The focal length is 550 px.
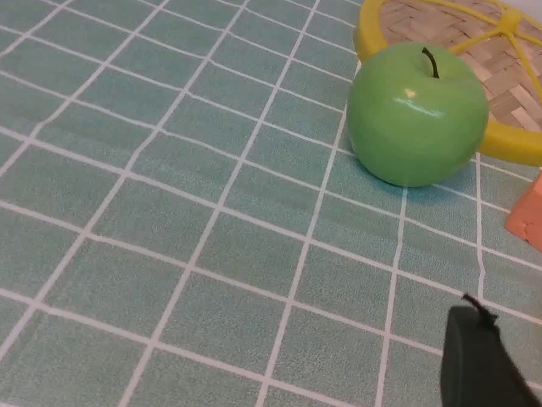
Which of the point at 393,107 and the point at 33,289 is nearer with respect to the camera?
the point at 33,289

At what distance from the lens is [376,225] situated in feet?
0.979

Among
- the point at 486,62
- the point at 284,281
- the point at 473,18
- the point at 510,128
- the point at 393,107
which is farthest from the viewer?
the point at 473,18

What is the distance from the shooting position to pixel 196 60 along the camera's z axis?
36.3 centimetres

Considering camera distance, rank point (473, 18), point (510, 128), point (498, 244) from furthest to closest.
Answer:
point (473, 18) → point (510, 128) → point (498, 244)

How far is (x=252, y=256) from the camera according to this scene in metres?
0.265

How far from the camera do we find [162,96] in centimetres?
33.1

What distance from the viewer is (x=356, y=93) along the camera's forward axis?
0.991 feet

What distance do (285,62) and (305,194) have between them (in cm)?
12.7

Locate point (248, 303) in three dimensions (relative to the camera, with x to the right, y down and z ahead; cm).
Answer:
(-1.0, 4.4, 24.7)

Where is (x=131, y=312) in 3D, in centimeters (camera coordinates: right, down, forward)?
(-5.7, 4.5, 23.2)

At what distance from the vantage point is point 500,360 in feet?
0.286

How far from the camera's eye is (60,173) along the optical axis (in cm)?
27.3

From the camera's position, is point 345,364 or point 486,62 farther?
point 486,62

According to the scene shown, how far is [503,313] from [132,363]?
0.599ft

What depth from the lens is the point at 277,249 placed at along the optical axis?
0.891 feet

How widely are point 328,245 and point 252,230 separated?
4.0cm

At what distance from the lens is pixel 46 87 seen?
312 mm

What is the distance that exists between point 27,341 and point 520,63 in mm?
369

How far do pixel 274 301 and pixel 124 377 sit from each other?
7.1 cm

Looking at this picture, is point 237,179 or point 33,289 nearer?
point 33,289

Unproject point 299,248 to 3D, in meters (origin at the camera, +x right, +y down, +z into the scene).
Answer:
(0.014, 0.022, 0.275)
